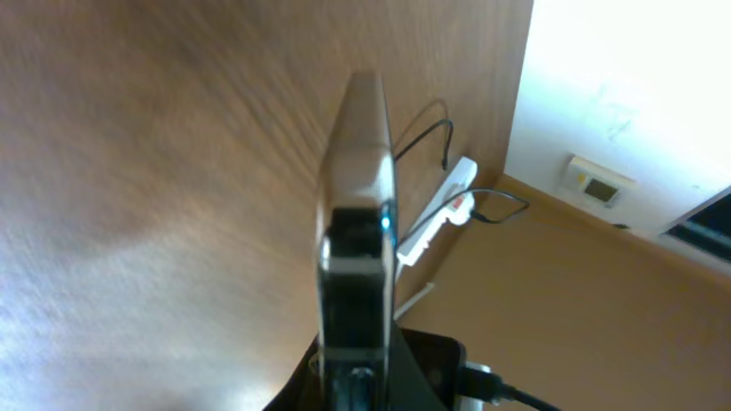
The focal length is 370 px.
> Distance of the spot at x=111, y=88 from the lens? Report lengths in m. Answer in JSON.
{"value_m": 0.163}
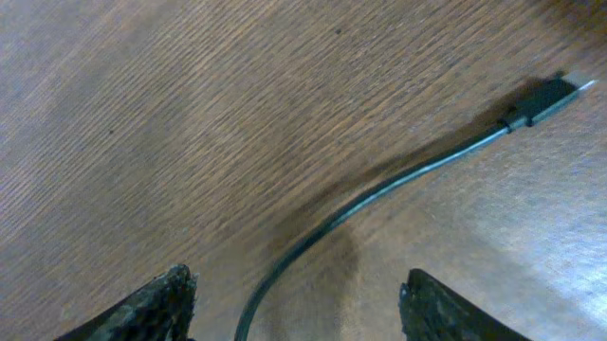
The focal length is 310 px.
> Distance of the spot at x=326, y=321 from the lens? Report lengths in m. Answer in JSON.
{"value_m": 0.126}
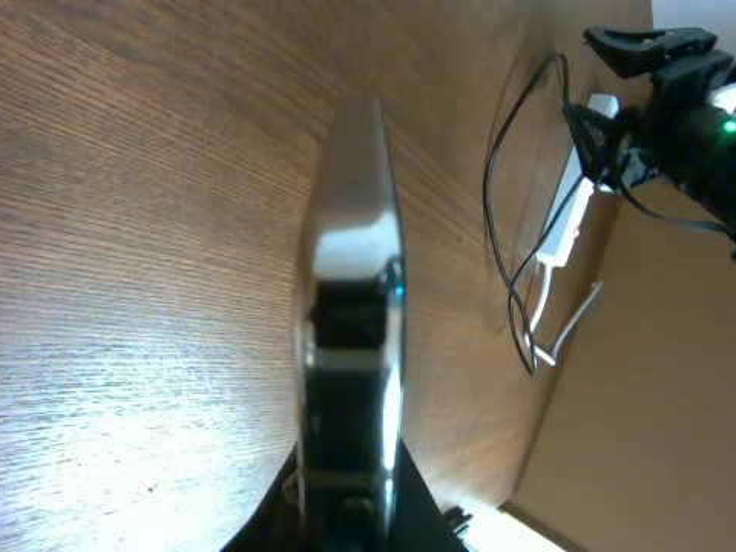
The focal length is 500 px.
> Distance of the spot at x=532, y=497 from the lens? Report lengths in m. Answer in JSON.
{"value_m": 0.869}
